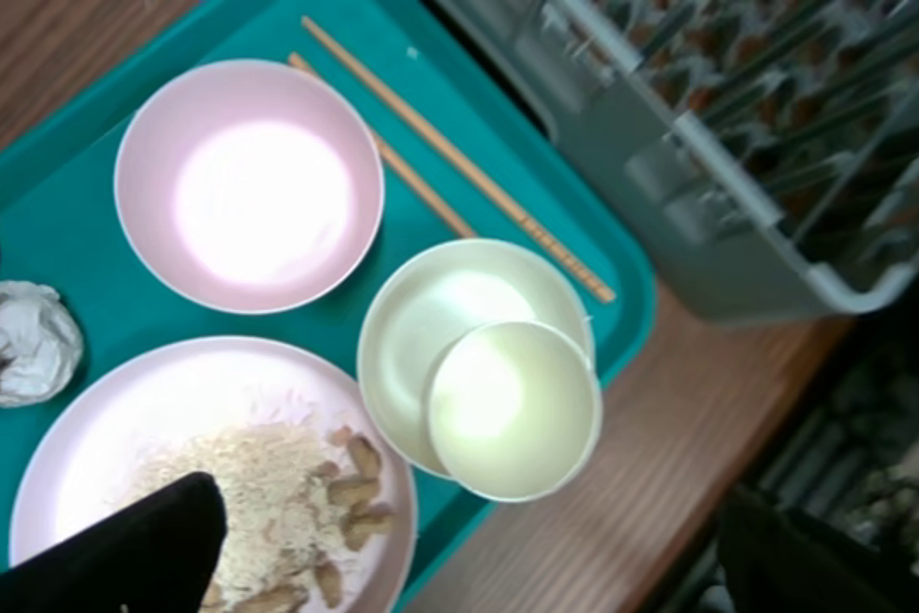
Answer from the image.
**Question:** Poking the white plate seen at column 211, row 383 so it moves away from the image's vertical centre line: left or right side?
**Answer:** right

**Question:** The white plate seen at column 211, row 383 would end up on which side, left or right, if the picture were turned through 180°?
**Answer:** right

